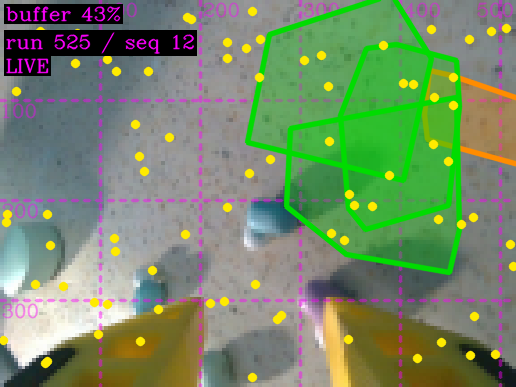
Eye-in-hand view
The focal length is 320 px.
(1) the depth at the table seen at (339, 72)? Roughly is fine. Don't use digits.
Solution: twelve centimetres
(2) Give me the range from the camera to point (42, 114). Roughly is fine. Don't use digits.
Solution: twenty-four centimetres
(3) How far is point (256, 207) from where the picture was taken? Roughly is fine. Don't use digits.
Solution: thirteen centimetres
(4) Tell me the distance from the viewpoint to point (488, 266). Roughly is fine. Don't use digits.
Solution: ten centimetres
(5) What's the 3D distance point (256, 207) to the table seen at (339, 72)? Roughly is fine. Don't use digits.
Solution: six centimetres
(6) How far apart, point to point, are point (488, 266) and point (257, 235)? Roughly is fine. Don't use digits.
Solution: eight centimetres
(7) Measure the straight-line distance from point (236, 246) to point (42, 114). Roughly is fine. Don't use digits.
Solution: twenty-one centimetres
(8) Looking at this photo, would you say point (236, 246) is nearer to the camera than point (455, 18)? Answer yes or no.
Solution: no
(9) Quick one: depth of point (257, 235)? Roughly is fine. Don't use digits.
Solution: thirteen centimetres
